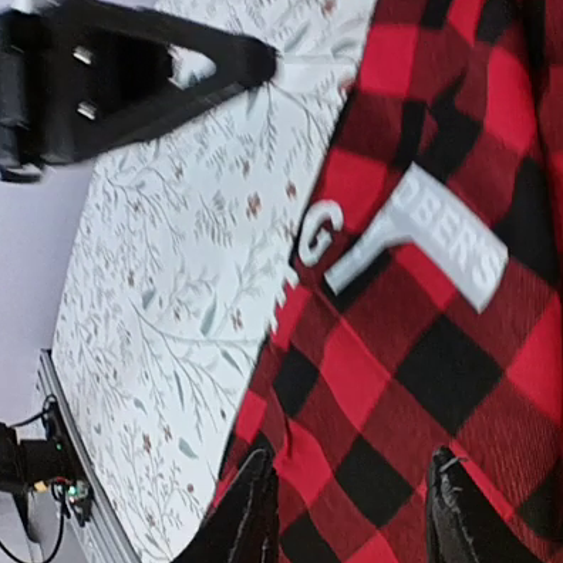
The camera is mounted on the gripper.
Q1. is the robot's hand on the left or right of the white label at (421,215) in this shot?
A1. left

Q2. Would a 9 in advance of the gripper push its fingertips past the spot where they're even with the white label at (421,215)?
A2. yep

